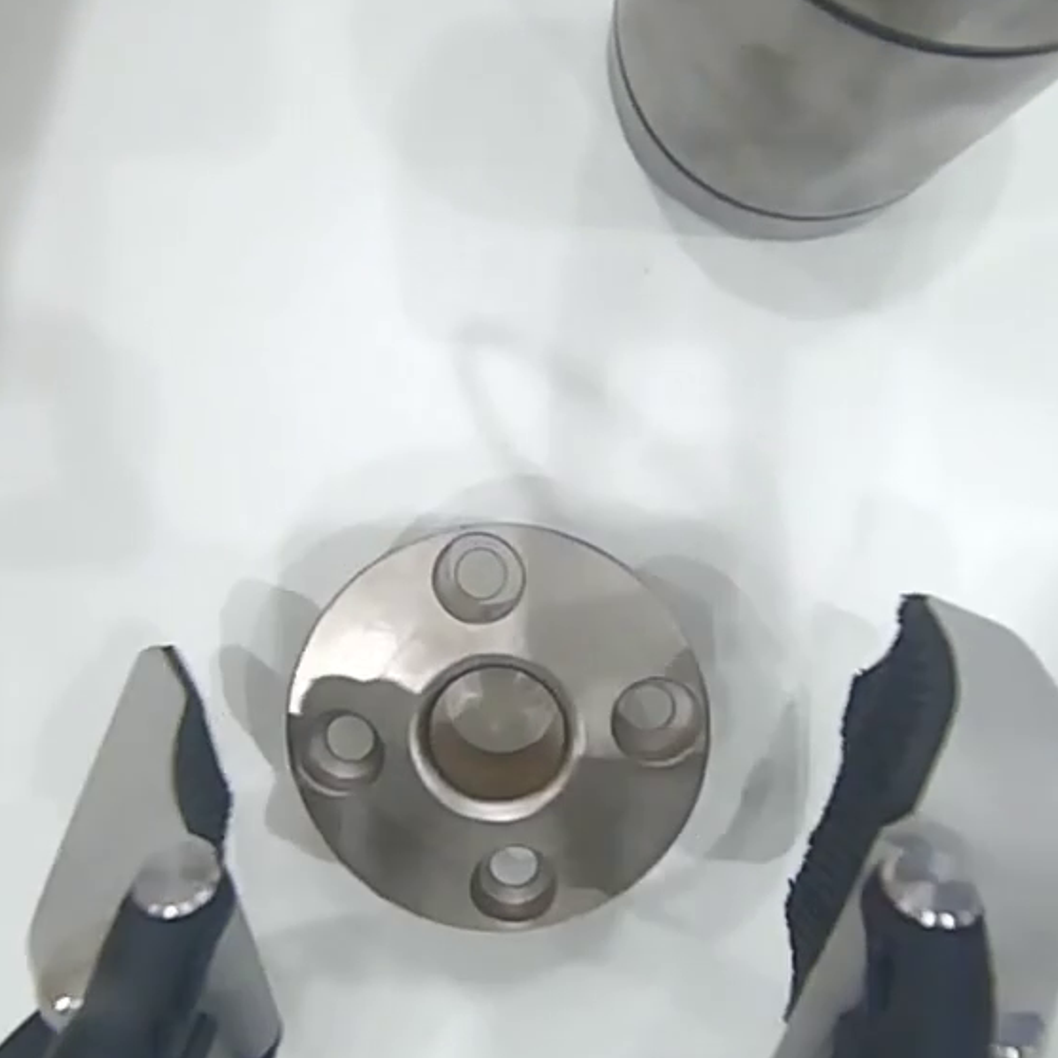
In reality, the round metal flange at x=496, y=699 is 2.1 inches wide.
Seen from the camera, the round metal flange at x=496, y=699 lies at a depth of 4.6 inches.
